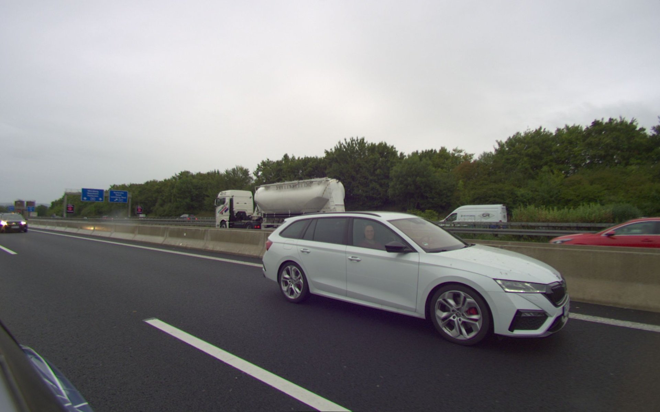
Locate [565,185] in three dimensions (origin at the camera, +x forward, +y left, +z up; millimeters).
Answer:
(37479, -26256, 2056)

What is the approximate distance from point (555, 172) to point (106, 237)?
50567mm

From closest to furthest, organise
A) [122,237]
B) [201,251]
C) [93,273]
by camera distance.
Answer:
1. [93,273]
2. [201,251]
3. [122,237]

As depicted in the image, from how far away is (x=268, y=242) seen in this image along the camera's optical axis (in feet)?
19.4

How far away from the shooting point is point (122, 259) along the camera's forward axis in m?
11.0

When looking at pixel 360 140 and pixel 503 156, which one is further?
pixel 360 140

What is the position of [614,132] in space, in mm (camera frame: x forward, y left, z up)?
(40186, -33935, 8309)

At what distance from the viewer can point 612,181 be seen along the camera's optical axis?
3535 cm

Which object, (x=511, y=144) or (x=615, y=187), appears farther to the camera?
(x=511, y=144)

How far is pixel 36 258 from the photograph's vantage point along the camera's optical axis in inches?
460

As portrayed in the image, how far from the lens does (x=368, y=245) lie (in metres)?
4.86

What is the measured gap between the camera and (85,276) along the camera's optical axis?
818 centimetres

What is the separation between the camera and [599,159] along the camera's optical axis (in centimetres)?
3929

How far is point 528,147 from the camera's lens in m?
45.2

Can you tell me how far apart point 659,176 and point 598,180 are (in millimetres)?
4883

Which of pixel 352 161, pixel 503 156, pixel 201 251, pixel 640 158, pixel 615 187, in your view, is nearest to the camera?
pixel 201 251

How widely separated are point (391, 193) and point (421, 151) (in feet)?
52.0

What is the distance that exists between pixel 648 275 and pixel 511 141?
47265 millimetres

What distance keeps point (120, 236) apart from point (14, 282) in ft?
41.4

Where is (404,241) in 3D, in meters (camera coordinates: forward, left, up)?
(5.50, -1.27, -0.57)

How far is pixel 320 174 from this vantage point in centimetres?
6469

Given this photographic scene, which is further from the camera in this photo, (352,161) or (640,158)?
(352,161)

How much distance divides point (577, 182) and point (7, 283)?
45.1 m
